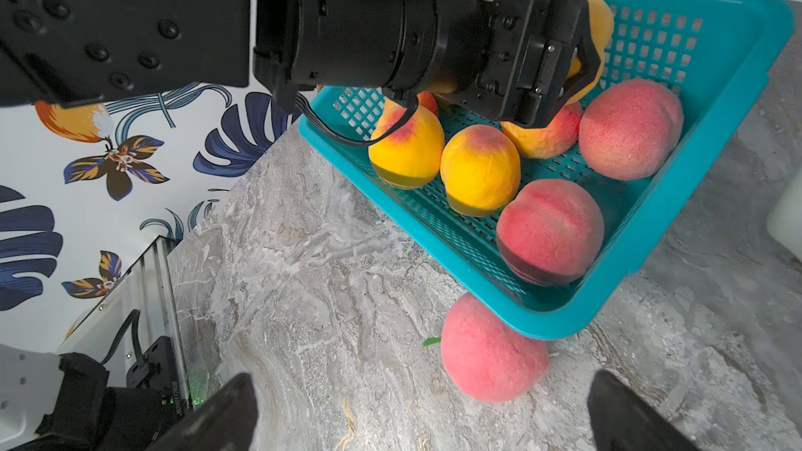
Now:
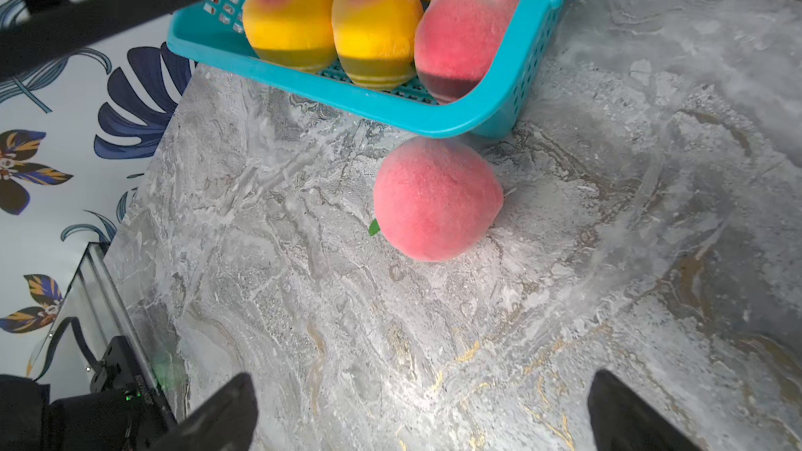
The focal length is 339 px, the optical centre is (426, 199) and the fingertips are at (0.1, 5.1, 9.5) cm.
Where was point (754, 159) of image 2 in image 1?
[768, 417]
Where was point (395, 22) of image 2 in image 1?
[493, 184]
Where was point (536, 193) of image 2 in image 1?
[575, 366]
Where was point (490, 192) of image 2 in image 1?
[540, 363]
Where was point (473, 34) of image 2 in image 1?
[540, 251]
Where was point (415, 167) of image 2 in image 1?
[487, 328]
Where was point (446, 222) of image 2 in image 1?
[501, 381]
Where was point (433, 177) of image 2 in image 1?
[500, 341]
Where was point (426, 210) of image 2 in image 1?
[489, 367]
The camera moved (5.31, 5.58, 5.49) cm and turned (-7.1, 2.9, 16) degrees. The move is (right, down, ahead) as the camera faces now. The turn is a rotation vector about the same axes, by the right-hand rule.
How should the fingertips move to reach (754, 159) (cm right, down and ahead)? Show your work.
In image 1: (768, 417)
Lens distortion: small, but non-square pixels can throw off triangulation
Depth by eye ≈ 17.3 cm
Right of the camera ≈ 16.9 cm
Down from the camera ≈ -1.9 cm
From the fingertips = (right, down, depth) - fingertips = (16.9, -1.9, 17.3) - (0.1, 5.1, 9.5) = (16.8, -7.0, 7.8) cm
Between the fingers? no
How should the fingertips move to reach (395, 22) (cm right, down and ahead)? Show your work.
In image 1: (493, 184)
Lens distortion: small, but non-square pixels can throw off triangulation
Depth by eye ≈ 23.7 cm
Right of the camera ≈ -2.1 cm
Down from the camera ≈ -11.5 cm
From the fingertips = (right, down, depth) - fingertips = (-2.1, -11.5, 23.7) - (0.1, 5.1, 9.5) = (-2.2, -16.6, 14.2) cm
Between the fingers? no
